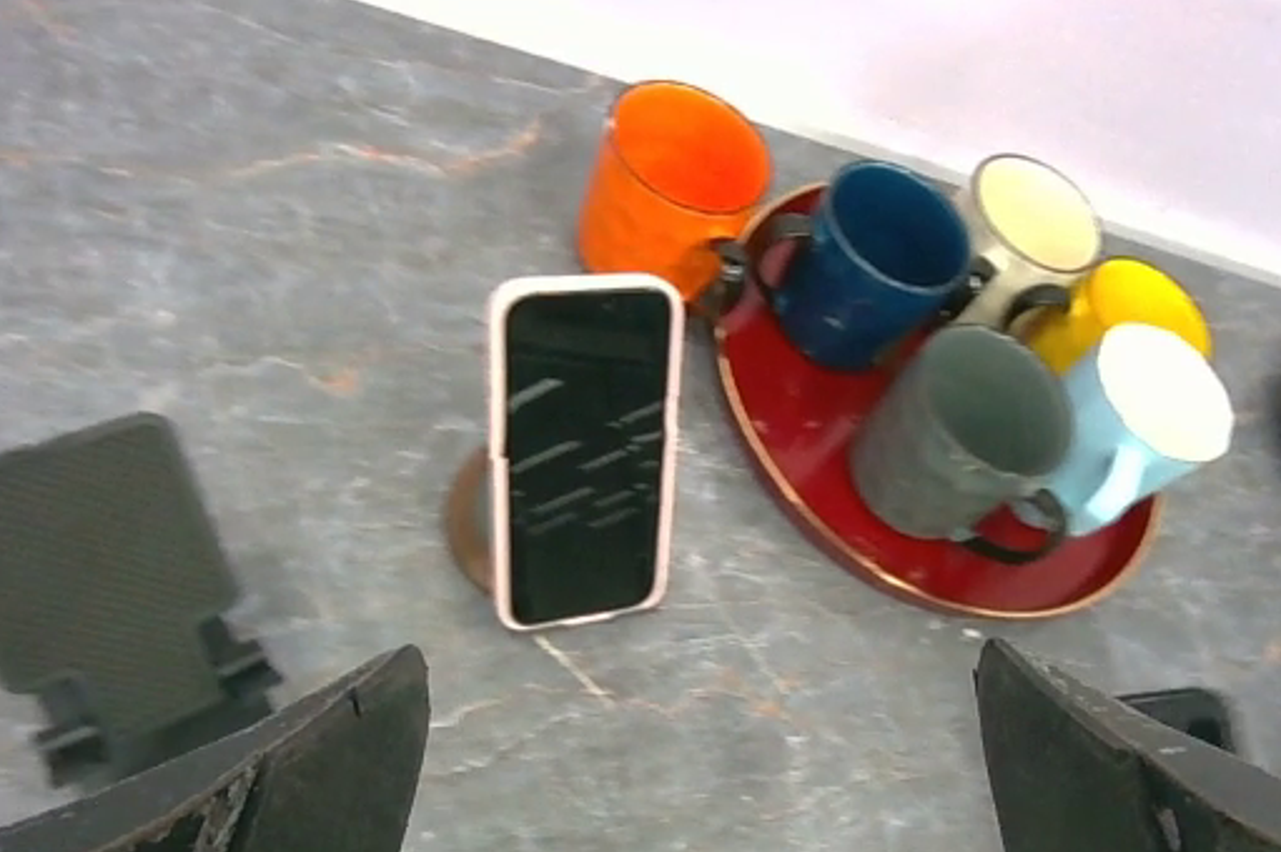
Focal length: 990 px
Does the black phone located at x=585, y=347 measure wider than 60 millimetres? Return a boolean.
true
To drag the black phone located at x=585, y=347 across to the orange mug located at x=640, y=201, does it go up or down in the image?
up
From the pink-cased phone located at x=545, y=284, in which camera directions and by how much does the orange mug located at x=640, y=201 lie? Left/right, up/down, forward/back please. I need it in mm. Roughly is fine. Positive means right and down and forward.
(26, -74, 123)
